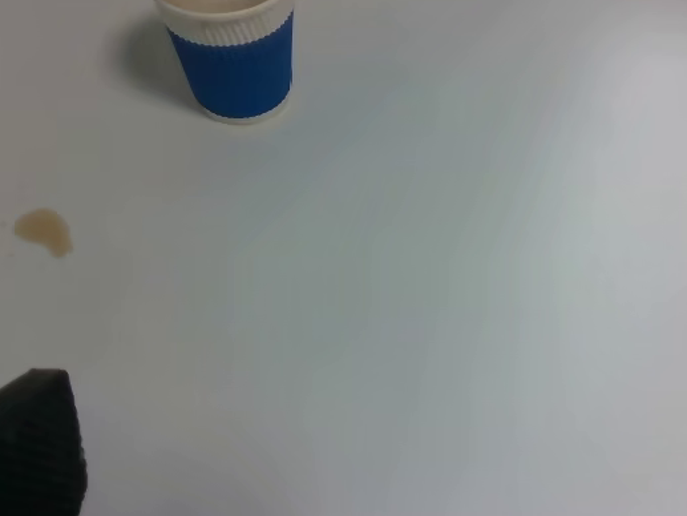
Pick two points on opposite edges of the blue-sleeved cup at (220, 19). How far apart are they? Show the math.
Actual size ≈ 6.6 cm
Endpoints: (164, 19), (293, 19)
Size in the image = 293 - 164 = 129 px
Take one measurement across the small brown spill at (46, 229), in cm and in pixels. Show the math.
Actual size ≈ 1.8 cm
Endpoints: (39, 244), (55, 213)
Size in the image = √((55 - 39)² + (244 - 213)²) = 35 px
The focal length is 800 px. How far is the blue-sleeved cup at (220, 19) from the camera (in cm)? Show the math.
Distance = focal length × actual size / size in the image = 800 × 6.6 / 129 = 40.9 cm
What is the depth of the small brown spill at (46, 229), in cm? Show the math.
Distance = focal length × actual size / size in the image = 800 × 1.8 / 35 = 41.1 cm
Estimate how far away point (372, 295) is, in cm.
39.1
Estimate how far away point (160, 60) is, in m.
0.492
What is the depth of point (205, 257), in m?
0.403
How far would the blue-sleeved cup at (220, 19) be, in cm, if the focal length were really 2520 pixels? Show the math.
Distance = focal length × actual size / size in the image = 2520 × 6.6 / 129 = 128.9 cm
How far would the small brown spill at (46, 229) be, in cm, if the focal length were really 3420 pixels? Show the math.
Distance = focal length × actual size / size in the image = 3420 × 1.8 / 35 = 175.9 cm
